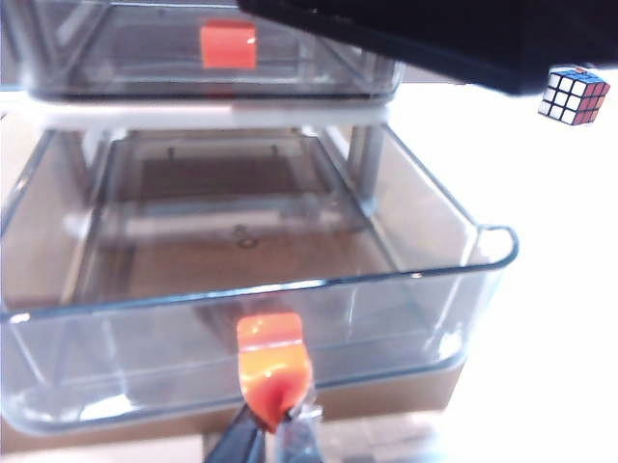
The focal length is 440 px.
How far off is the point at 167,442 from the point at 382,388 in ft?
0.33

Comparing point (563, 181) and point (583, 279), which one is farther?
point (563, 181)

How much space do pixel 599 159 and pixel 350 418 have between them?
19.00 inches

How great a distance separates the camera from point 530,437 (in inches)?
8.58

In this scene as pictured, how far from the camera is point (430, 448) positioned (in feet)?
0.68

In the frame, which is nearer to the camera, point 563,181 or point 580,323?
point 580,323

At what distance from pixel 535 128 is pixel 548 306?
37.9 cm

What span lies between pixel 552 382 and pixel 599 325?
0.07 metres

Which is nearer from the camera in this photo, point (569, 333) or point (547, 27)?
point (547, 27)

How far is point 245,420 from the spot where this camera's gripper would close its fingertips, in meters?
0.01

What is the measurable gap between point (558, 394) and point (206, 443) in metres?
0.19

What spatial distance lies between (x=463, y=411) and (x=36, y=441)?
198 mm

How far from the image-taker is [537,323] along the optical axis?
28.5cm

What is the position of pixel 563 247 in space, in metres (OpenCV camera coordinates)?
(0.203, 0.012, 0.363)

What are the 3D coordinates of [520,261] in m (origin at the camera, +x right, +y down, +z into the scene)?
(0.158, 0.023, 0.341)

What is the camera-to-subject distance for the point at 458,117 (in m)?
0.61

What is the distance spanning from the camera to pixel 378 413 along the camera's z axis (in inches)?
8.64

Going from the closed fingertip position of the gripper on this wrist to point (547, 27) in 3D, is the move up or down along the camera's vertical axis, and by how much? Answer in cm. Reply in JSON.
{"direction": "up", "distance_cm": 7.4}

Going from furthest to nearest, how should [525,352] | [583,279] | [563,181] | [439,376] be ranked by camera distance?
1. [563,181]
2. [583,279]
3. [525,352]
4. [439,376]

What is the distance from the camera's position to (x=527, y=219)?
1.293ft

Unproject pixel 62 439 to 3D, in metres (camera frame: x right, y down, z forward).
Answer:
(-0.109, 0.088, 0.188)

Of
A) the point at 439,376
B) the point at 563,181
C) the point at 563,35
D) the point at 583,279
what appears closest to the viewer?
the point at 563,35

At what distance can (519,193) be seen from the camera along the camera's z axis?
435mm

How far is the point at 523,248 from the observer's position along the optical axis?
14.03 inches

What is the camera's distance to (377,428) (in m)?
0.21

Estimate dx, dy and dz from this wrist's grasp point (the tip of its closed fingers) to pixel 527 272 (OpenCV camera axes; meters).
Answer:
(0.166, -0.008, 0.234)
